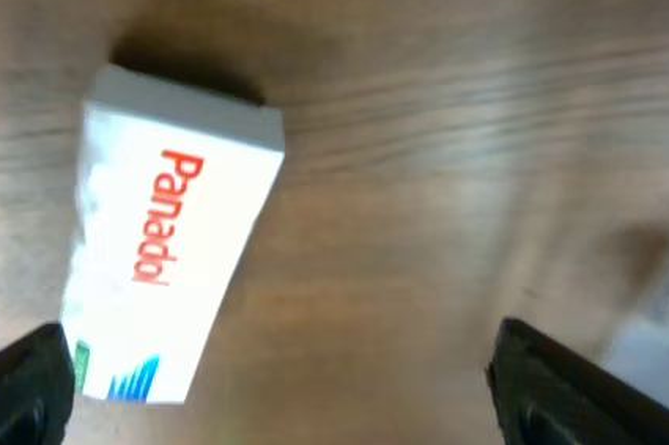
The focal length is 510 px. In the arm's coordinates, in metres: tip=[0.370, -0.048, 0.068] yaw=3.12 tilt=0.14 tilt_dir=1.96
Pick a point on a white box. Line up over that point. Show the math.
White box: pixel (181, 158)
Where the gripper would land: (272, 189)
Offset right in the picture: about -0.023 m
Offset up in the picture: about 0.012 m
Picture right, in the arm's axes = (cos(yaw), sin(yaw)) = (cos(3.12), sin(3.12)) = (-1.000, 0.022)
Picture up, in the arm's axes = (-sin(yaw), cos(yaw)) = (-0.022, -1.000)
Move = offset right * picture right + offset up * picture up = -0.023 * (-1.000, 0.022) + 0.012 * (-0.022, -1.000) = (0.023, -0.013) m
Goal = tip + move = (0.370, -0.048) + (0.023, -0.013) = (0.393, -0.061) m
Length of the move = sqrt(0.023^2 + (-0.013)^2) = 0.026 m
Lined up already (within 0.02 m)? 0.026 >= 0.02, so no
